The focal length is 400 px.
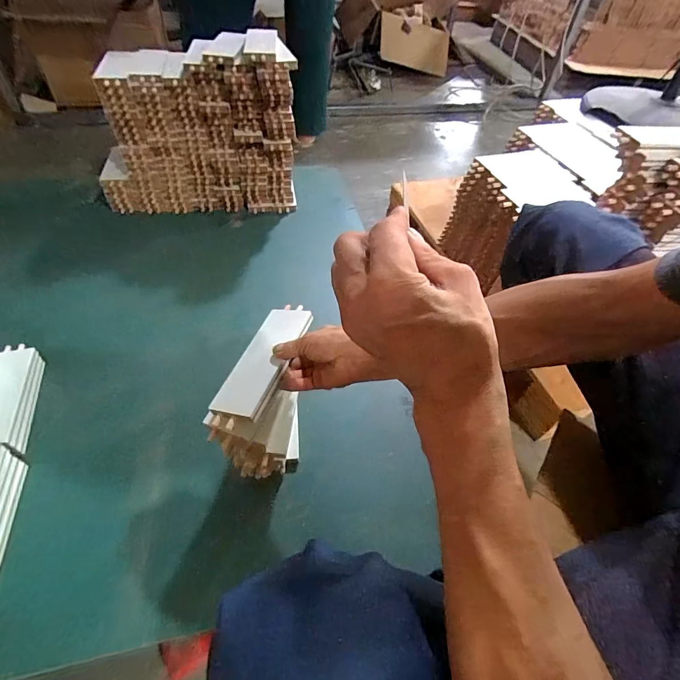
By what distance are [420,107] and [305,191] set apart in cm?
124.1

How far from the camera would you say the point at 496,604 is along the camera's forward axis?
0.178m

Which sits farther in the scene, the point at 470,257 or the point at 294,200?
the point at 294,200

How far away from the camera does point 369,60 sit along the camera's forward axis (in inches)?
81.18

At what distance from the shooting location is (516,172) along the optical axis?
93.7cm

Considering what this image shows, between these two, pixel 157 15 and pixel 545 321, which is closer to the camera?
pixel 545 321

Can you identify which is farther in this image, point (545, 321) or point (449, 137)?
point (449, 137)

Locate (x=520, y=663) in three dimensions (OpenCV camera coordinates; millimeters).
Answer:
(76, 136, 166)

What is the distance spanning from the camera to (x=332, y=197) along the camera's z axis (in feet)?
3.800

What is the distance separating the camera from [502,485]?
0.646 feet

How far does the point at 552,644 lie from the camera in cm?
17.0

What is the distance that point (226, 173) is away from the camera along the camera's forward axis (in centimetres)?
99.3

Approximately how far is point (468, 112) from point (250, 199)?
1.472 meters

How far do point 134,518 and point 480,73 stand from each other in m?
2.752

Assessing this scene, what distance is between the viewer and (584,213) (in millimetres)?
474

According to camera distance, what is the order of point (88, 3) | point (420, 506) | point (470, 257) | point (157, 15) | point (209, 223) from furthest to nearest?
point (157, 15) > point (88, 3) > point (209, 223) > point (470, 257) > point (420, 506)

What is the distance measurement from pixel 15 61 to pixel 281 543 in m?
2.004

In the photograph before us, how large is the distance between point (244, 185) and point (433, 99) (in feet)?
5.104

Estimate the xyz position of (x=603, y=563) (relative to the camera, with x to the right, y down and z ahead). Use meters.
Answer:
(0.196, 0.166, 0.295)

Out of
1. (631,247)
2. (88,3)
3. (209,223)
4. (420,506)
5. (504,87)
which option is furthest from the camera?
(504,87)

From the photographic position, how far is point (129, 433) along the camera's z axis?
660 mm

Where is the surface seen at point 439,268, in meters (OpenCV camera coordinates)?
(0.060, -0.043, 0.237)

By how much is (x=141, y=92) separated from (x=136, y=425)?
68.9cm
